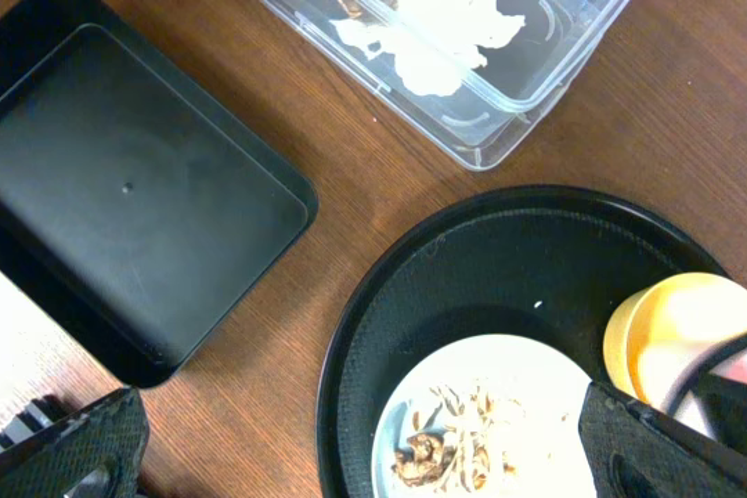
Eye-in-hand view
The lateral move that lines the hand up with the yellow bowl at (696,310) is 9.9 in to the right.
The off-center distance of the plate at (527,371) from the gripper centerline is 4.9 in to the right.
In the gripper's forward direction, the gap from the tips to the yellow bowl at (696,310) measures 8.5 in.
The lateral move that lines the hand up with the round black tray at (524,262) is 5.0 in to the right.
Projected onto the approach axis, the distance from the fingertips to the round black tray at (524,262) comes to 10.0 in.
